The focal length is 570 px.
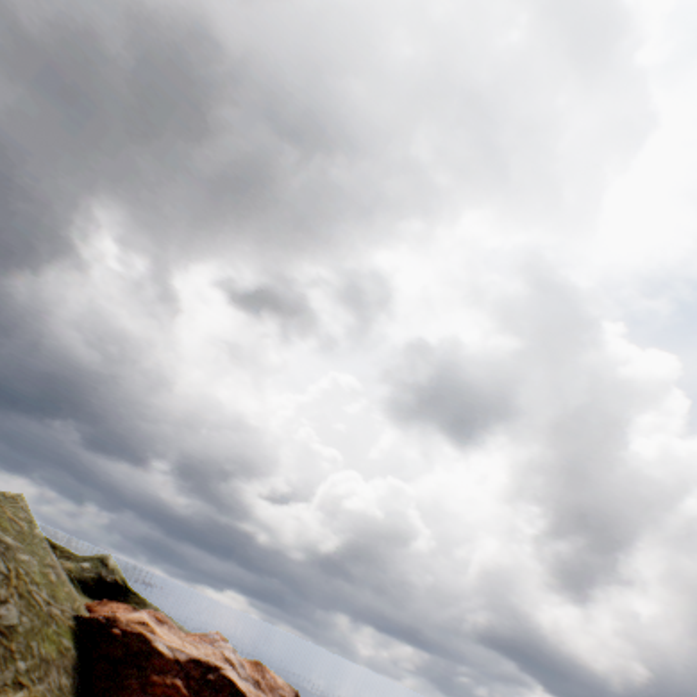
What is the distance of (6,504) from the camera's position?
3508cm

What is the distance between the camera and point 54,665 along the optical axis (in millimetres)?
28347

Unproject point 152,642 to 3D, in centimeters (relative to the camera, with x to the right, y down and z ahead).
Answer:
(-1183, 1787, 3264)

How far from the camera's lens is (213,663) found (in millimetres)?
32611

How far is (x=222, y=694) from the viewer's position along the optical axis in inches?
1226

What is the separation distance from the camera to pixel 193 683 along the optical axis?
103ft

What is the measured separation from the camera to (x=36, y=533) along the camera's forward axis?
35.4m

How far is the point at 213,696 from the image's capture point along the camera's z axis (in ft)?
102

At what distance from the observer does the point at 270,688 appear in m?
46.2

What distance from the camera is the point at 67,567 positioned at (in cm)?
4878
